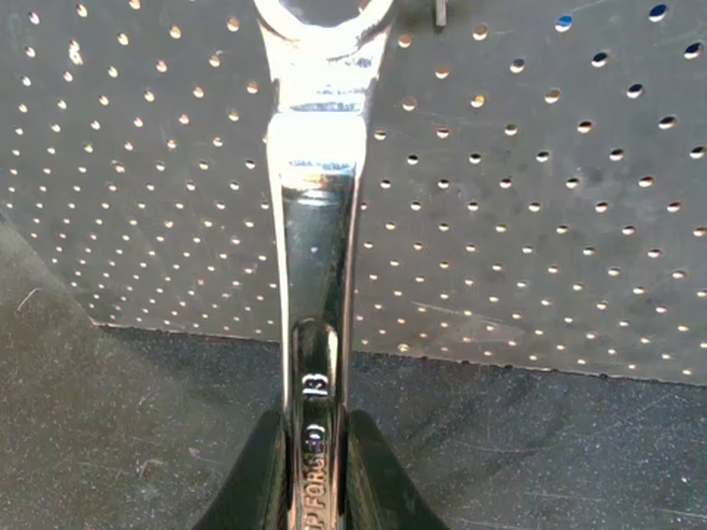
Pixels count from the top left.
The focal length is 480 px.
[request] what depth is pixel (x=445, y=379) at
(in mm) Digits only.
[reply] 315
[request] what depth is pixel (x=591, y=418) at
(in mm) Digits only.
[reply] 288
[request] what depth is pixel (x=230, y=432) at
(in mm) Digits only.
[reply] 313
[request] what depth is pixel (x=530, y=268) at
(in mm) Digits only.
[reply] 249
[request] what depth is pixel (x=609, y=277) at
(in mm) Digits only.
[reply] 243
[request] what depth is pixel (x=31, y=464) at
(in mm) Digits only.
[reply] 316
